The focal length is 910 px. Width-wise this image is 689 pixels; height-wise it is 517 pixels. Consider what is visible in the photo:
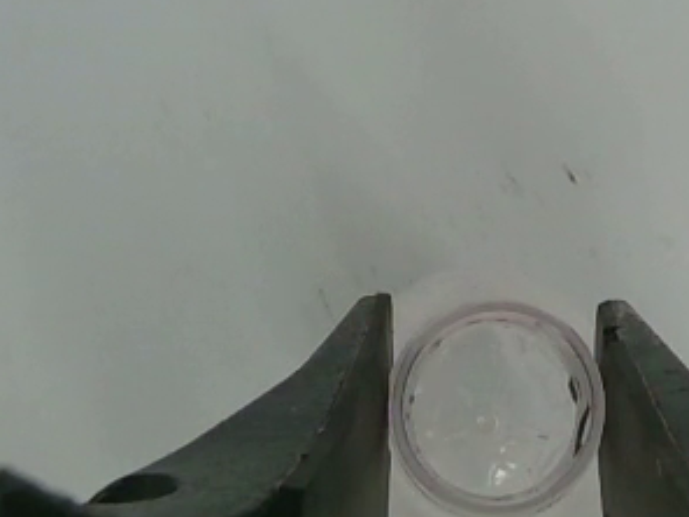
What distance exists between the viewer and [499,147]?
350 mm

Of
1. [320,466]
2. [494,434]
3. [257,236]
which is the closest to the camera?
[320,466]

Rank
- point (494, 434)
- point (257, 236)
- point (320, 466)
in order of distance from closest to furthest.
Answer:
point (320, 466), point (494, 434), point (257, 236)

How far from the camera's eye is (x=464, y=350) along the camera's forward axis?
0.500 ft

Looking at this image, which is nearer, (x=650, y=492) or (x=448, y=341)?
(x=650, y=492)

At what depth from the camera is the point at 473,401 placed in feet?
0.494

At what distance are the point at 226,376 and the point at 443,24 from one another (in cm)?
16.1

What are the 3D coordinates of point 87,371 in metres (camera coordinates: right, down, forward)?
(-0.093, 0.041, 0.358)

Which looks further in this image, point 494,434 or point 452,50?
point 452,50

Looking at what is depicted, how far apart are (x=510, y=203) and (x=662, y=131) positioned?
6.7cm

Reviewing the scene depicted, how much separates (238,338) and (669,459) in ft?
0.912

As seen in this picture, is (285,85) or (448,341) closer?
(448,341)

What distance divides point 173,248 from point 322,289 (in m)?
0.059

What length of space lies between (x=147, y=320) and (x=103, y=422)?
0.040 m

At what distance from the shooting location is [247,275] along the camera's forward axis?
1.167 feet

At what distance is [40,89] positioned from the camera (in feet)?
1.258

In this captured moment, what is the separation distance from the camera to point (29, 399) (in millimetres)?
359

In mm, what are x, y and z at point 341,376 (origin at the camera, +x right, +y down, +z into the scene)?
(0, 14, 111)

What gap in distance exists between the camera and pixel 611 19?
354 millimetres

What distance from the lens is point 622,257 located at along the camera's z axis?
0.335 m

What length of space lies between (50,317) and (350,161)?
126 mm

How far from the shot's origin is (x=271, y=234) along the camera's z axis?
1.172 feet

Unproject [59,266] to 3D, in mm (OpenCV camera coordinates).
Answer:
(-106, 3, 368)
